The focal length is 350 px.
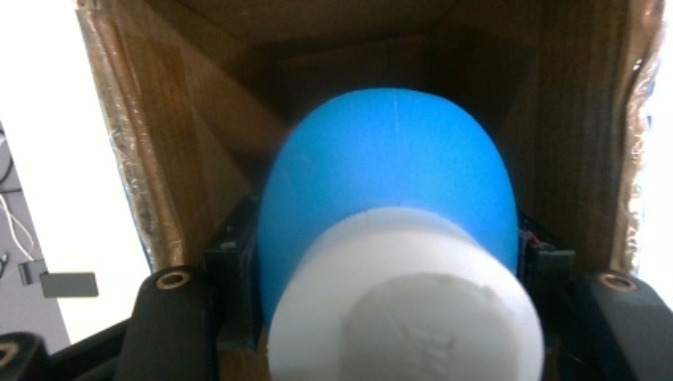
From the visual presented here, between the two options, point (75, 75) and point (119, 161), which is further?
point (75, 75)

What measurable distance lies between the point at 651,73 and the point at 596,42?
0.042ft

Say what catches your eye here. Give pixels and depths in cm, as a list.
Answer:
- open cardboard box (197, 143): 7.9 cm

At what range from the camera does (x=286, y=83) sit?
22.6 centimetres

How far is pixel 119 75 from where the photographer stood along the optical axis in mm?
65

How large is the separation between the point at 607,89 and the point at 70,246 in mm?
340

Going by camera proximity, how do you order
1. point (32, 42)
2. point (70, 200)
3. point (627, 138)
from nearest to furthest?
point (627, 138), point (32, 42), point (70, 200)

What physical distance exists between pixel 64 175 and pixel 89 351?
25.0 cm

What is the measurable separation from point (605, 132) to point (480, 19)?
78mm

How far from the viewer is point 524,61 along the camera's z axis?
97 millimetres

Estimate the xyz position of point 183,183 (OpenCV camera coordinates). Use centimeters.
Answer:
(-3.2, -0.2, 7.1)

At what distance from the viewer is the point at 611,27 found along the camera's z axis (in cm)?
6.4

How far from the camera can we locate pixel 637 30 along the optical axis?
0.060 metres

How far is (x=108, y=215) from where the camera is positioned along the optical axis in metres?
0.262

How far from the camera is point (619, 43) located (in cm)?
6.3

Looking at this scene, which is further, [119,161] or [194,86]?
[194,86]

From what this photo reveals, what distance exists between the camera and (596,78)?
0.070m

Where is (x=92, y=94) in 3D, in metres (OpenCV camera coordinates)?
(-0.172, -0.068, 0.241)
